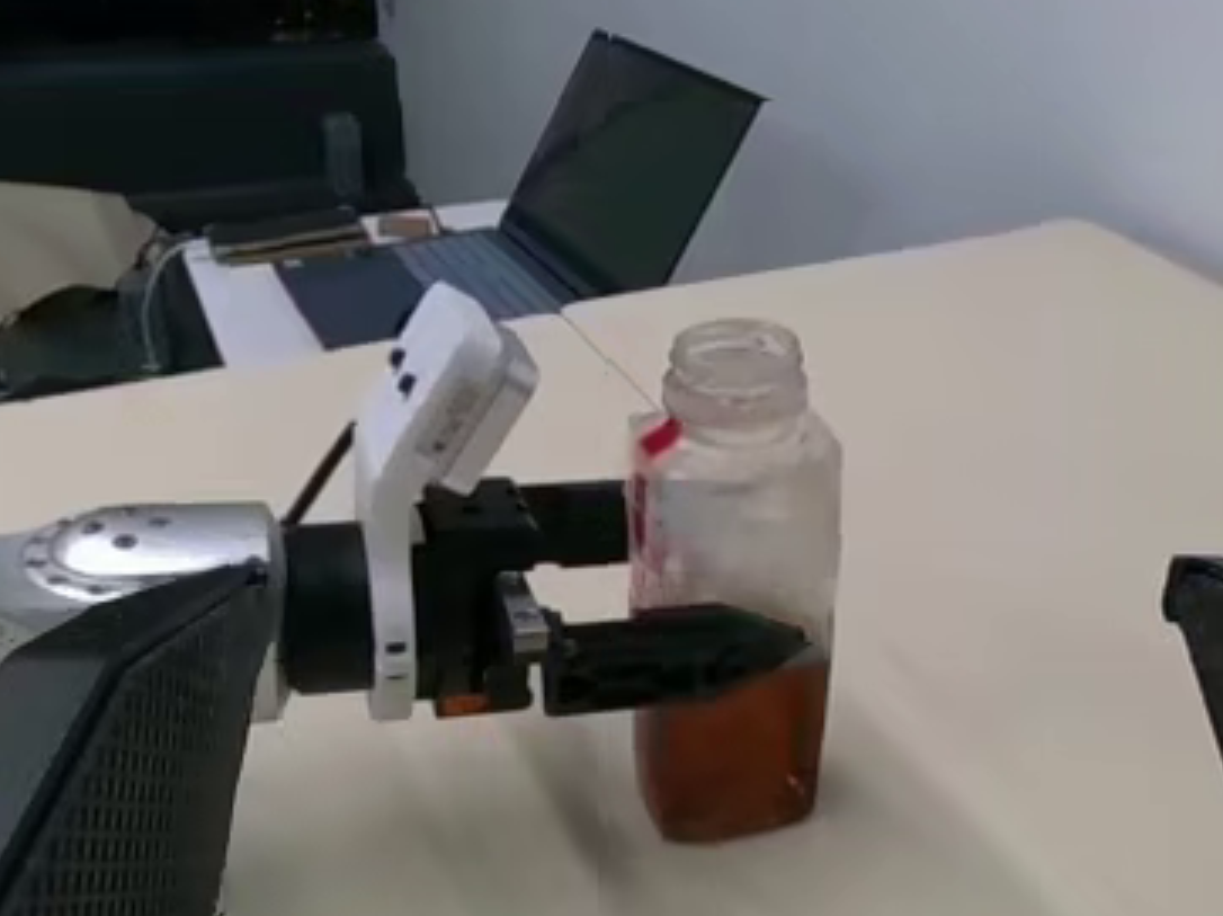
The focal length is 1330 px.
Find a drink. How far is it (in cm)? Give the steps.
Position in the image: (734, 745)
Edges: (642, 791), (822, 734)
Size in the image = √((822 - 642)² + (791 - 734)²) = 189 px
Real size ≈ 5.6 cm
Depth = focal length · real size / size in the image = 1330 · 5.6 / 189 = 39.4 cm
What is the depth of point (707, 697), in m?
0.360
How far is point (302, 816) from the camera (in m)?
0.412
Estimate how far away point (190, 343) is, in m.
1.002
